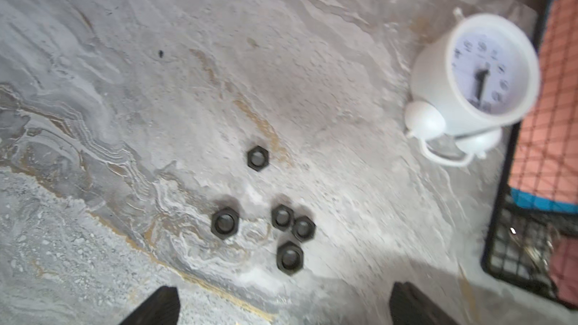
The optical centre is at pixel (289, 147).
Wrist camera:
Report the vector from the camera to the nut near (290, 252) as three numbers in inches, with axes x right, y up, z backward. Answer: 0.2, -2.9, -7.7
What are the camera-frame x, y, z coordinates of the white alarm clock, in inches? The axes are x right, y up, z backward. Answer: 6.2, 2.5, -7.9
